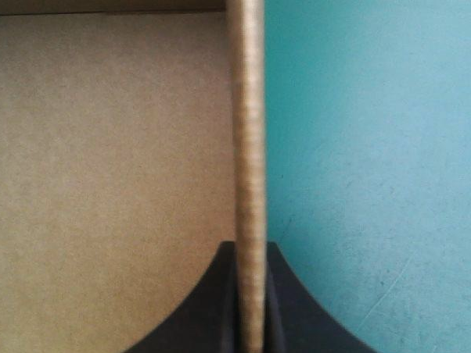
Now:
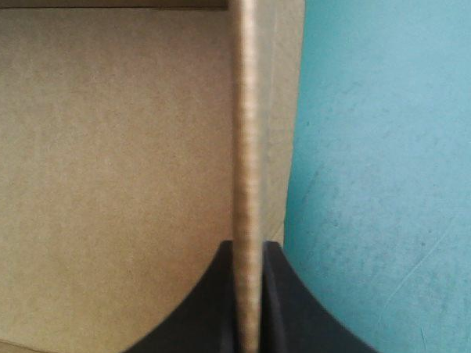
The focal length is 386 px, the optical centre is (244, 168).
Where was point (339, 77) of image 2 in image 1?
[308, 136]
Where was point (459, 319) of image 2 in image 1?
[416, 352]
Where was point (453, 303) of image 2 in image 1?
[410, 338]
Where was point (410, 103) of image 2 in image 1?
[369, 157]
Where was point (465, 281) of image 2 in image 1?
[420, 317]
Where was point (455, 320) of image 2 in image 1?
out of view
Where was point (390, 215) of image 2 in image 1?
[353, 258]
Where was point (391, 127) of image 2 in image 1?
[353, 178]
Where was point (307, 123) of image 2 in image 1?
[281, 176]
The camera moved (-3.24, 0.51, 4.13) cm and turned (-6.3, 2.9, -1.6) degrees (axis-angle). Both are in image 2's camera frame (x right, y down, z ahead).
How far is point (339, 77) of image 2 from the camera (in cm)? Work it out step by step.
Same point in image 1: (308, 136)
Lens distortion: small
With the camera's turn undone = (308, 136) rotated by (6.3, -2.9, 1.6) degrees = (290, 95)
Shift in x = 290 - 339 = -49 px
Pixels from centre = 290 - 244 = 46 px
Depth = (focal length * move right - pixels from centre * move ahead) / shift = (386 * (-3.24) - 46 * 4.13) / (-49) = (-1250.64 - 189.98) / (-49) = -1440.62 / (-49) = 29.4 cm
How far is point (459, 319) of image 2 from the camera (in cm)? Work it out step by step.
Same point in image 1: (416, 352)
Lens distortion: small
With the camera's turn undone = (416, 352) rotated by (6.3, -2.9, 1.6) degrees = (382, 303)
Shift in x = 382 - 459 = -77 px
Pixels from centre = 382 - 244 = 138 px
Depth = (focal length * move right - pixels from centre * move ahead) / shift = (386 * (-3.24) - 138 * 4.13) / (-77) = (-1250.64 - 569.94) / (-77) = -1820.58 / (-77) = 23.6 cm
